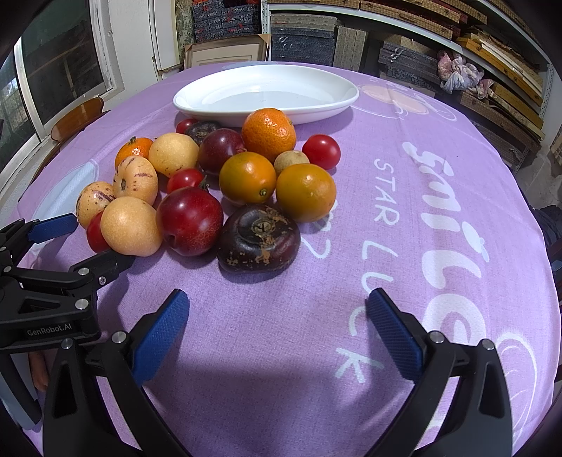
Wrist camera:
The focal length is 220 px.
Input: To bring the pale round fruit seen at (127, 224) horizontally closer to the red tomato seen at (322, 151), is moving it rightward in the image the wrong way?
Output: no
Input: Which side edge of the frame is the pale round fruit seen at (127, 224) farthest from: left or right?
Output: right
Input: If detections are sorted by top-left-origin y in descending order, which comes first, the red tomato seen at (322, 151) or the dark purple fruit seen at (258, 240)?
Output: the dark purple fruit
